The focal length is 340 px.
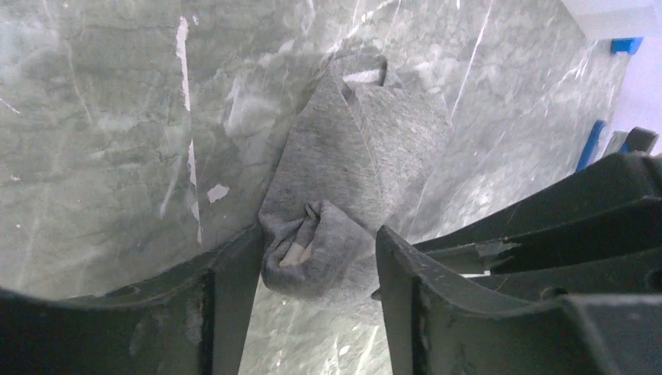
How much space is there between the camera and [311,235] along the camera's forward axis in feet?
0.50

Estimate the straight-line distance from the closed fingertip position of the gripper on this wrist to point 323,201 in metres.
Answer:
0.01

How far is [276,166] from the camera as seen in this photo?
0.493 feet

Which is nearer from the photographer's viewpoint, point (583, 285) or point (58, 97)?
point (58, 97)

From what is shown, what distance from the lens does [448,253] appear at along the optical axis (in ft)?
0.54

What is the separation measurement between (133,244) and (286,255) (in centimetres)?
5.9

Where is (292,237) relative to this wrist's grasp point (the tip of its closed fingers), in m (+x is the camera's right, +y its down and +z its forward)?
(-0.011, 0.004, 0.002)

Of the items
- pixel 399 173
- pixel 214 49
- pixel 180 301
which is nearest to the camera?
pixel 180 301

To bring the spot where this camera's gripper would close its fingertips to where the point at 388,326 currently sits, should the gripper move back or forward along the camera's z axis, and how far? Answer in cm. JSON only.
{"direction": "back", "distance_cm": 3.4}

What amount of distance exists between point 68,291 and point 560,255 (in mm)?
203

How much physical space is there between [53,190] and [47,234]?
0.047 ft

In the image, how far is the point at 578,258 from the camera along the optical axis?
153 millimetres

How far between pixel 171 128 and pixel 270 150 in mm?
41

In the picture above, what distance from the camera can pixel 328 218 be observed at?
0.15m

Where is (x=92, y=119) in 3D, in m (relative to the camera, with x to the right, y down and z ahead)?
(-0.074, -0.022, 0.104)

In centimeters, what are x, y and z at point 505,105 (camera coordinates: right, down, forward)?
(14.1, -6.8, 27.0)

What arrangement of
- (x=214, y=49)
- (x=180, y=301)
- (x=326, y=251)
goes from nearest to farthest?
(x=180, y=301), (x=214, y=49), (x=326, y=251)

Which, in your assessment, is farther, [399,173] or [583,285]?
[399,173]

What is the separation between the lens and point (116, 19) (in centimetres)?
10.1

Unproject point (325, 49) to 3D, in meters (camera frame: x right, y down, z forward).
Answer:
(-0.002, -0.063, 0.151)

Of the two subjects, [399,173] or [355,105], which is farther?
[399,173]

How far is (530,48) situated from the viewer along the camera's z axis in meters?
0.27

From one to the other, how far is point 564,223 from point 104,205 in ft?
0.58

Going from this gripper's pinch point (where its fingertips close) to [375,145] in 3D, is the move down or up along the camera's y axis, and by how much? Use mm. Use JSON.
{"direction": "up", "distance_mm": 39}

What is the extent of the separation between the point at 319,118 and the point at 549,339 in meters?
0.13

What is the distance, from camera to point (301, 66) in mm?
145

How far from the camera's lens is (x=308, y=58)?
0.15 metres
